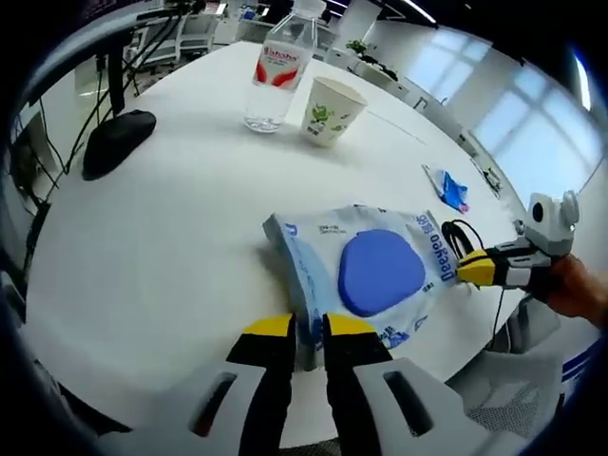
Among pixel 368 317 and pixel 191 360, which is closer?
pixel 191 360

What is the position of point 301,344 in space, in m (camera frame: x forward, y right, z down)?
(0.111, -0.005, 0.074)

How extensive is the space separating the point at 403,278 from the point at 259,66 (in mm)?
258

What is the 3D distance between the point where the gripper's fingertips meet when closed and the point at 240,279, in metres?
0.046

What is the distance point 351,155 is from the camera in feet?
0.886

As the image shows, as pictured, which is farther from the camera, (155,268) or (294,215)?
(294,215)

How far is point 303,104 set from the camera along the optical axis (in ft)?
1.030

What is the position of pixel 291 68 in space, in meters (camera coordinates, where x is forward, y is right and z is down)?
(0.156, -0.019, -0.159)

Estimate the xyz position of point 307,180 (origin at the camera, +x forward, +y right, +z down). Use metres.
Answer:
(0.204, -0.002, -0.047)

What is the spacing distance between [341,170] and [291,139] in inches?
2.94

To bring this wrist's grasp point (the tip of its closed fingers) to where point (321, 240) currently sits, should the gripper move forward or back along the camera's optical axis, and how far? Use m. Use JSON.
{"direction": "forward", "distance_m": 0.042}

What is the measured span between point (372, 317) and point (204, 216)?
154 mm

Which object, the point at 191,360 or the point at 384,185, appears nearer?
the point at 191,360

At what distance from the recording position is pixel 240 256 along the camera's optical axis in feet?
0.444

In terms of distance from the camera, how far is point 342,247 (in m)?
0.170

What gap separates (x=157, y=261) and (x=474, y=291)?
0.402 m

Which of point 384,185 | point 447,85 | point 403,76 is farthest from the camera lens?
point 403,76

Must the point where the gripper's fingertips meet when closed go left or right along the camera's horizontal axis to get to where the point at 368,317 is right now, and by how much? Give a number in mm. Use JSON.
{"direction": "right", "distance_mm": 49}

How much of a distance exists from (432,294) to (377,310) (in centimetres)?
8.6

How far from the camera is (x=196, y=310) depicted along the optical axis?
4.08 inches

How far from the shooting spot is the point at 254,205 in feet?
0.534

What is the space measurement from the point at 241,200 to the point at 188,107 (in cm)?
18.2

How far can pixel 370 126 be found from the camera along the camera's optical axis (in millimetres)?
381

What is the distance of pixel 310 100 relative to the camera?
0.211 meters

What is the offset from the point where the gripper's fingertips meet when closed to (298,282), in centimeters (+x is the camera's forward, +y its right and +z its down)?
(-0.2, -0.4, -1.5)

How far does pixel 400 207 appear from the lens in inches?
9.81

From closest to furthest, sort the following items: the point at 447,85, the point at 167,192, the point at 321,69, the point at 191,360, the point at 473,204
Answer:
the point at 191,360
the point at 167,192
the point at 473,204
the point at 321,69
the point at 447,85
